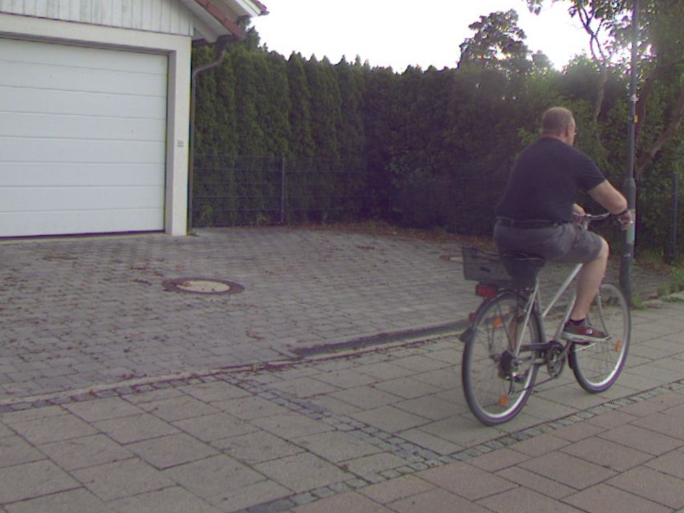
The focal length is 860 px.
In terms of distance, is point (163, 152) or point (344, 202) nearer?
point (163, 152)

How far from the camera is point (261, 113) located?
13.5m

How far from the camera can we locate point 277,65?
13710 mm

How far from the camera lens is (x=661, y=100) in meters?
13.1

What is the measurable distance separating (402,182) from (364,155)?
3.26 ft

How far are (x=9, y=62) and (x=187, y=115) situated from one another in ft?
11.0

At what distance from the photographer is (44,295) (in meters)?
7.05

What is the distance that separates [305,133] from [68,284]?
721 centimetres

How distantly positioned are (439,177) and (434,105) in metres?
1.17

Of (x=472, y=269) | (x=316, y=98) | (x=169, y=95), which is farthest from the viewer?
(x=316, y=98)

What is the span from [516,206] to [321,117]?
9784 millimetres

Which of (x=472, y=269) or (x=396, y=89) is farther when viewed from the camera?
(x=396, y=89)

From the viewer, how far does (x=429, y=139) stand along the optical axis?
14.4m

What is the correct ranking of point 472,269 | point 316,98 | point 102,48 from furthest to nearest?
point 316,98 > point 102,48 > point 472,269

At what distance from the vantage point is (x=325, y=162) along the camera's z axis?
1441cm

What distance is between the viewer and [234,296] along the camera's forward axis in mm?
7574

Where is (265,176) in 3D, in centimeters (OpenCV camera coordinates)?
(-123, -123, 1366)

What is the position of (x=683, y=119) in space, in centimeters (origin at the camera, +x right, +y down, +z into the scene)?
(537, -210, 1370)

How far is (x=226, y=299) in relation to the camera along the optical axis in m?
7.42

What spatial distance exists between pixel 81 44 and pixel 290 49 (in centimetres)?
474

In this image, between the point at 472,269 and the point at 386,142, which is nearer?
the point at 472,269

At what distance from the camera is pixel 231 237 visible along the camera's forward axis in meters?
10.9

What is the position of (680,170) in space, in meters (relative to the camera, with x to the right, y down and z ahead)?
(4.28, -1.07, 11.08)
